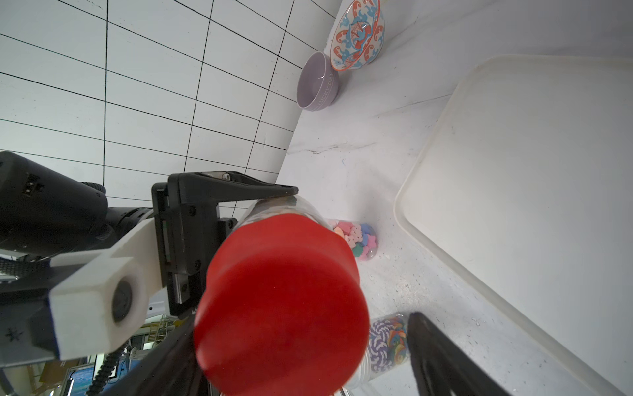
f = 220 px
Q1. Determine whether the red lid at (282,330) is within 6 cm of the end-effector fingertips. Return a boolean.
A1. true

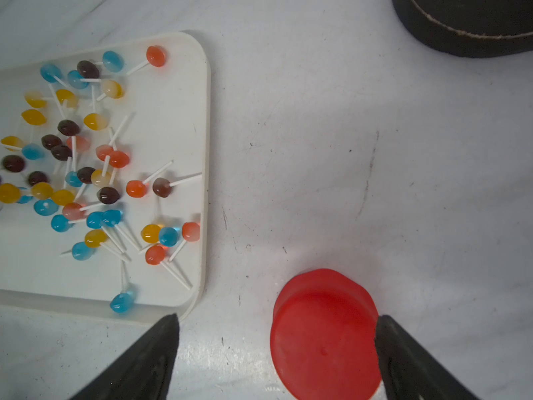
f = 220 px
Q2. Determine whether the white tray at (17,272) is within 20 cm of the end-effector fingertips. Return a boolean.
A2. false

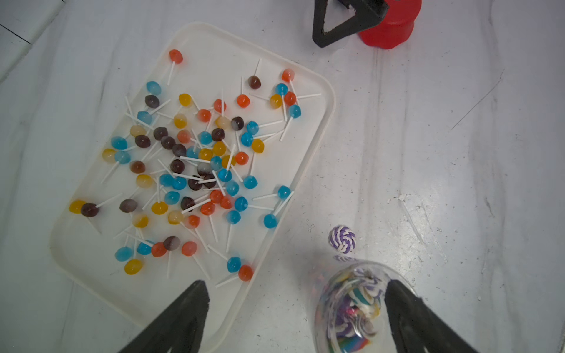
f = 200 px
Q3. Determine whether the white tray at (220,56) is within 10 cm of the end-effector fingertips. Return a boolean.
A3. false

